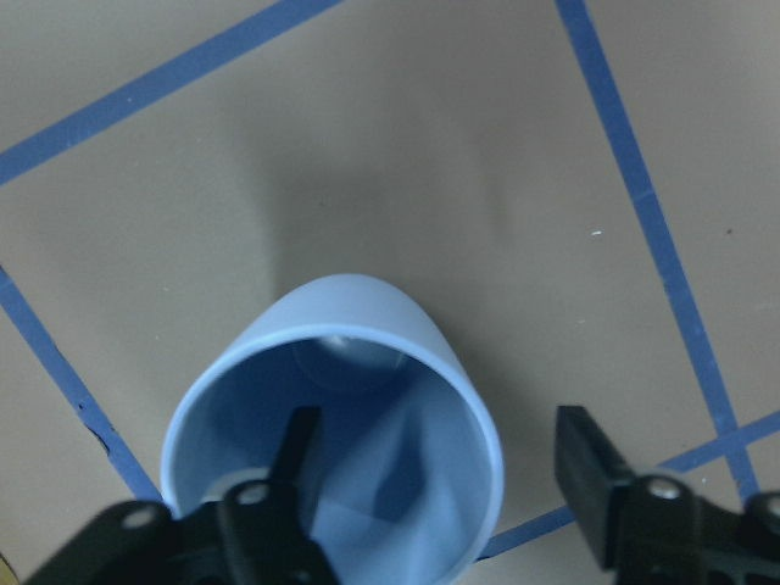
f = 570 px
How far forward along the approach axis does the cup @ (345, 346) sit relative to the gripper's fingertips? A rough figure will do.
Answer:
75 mm
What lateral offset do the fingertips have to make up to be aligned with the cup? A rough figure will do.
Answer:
35 mm to the left
